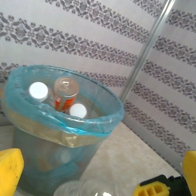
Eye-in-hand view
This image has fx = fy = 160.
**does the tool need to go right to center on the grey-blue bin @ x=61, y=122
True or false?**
False

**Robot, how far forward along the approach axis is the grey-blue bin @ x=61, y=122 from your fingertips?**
0.162 meters

